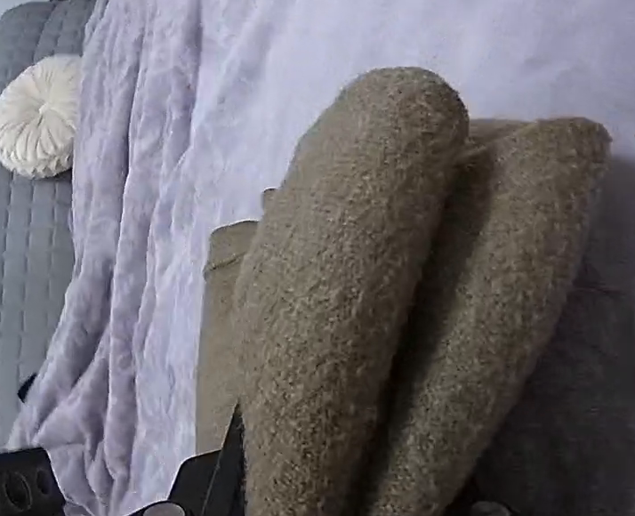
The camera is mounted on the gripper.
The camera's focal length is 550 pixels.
- Depth-wise, how much farther is pixel (188, 341) than pixel (424, 432) (cm)? A rough figure will do.
- 44 cm
- What's the distance to pixel (314, 437) from the camera position (cm)? A rough figure will do.
- 8 cm
- In this image, which is closer: pixel (572, 64) or pixel (156, 323)?
- Pixel (572, 64)
- What's the distance from my viewpoint to pixel (429, 125) (cm)? A rough figure will do.
- 9 cm
- How far from the camera would you say pixel (2, 235) is (cm)? A rough figure will do.
- 126 cm
